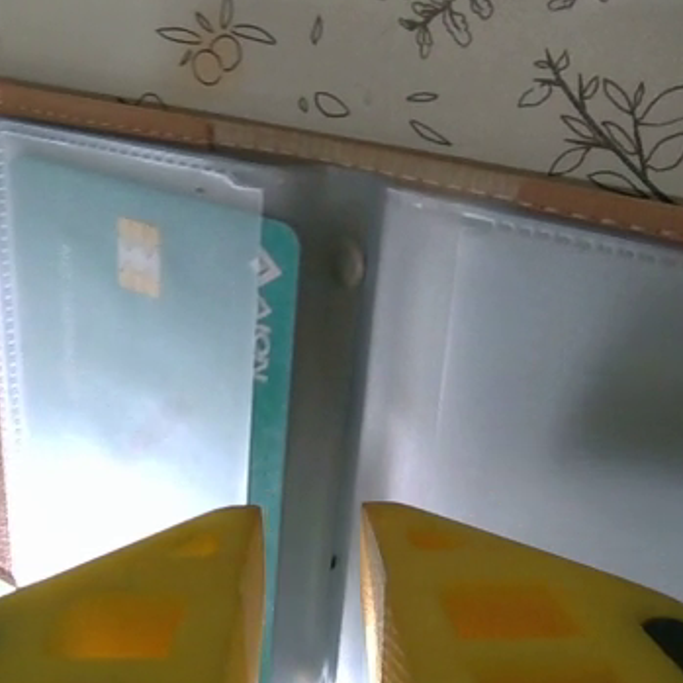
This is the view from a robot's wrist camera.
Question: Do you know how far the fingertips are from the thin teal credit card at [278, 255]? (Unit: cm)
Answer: 3.6 cm

